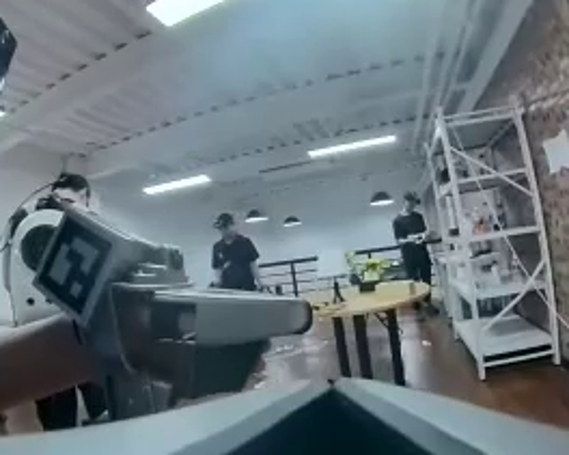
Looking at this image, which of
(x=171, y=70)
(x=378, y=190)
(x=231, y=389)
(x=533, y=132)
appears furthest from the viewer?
(x=378, y=190)

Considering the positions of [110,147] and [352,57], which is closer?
[352,57]

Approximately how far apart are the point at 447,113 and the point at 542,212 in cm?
220.6

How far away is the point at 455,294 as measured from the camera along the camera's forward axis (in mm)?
2830

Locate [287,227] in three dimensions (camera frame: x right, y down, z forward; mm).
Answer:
(38, 1, 4311)

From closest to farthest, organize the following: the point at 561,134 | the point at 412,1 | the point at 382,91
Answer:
the point at 561,134 < the point at 412,1 < the point at 382,91

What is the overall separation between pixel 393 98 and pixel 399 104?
37.3cm

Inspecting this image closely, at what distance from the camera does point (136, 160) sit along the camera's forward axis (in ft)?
14.041

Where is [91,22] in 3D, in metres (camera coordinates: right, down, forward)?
(-1.527, -1.529, 2.102)

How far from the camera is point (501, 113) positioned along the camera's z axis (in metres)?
1.932

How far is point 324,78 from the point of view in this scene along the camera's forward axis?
329.5 centimetres

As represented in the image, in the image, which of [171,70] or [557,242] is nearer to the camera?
[557,242]

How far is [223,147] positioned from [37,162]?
2656 millimetres

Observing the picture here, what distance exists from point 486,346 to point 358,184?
2564 mm

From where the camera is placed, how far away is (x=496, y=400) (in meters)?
1.571

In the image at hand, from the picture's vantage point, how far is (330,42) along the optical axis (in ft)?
8.698

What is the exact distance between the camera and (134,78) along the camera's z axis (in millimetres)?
2566

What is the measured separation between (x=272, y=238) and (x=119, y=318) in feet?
13.668

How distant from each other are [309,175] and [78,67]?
2881 millimetres

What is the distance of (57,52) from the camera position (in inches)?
92.65

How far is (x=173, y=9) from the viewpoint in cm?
142.2

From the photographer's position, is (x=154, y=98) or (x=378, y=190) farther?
(x=378, y=190)

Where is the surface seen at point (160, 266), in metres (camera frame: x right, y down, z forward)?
(-0.095, 0.030, 0.246)
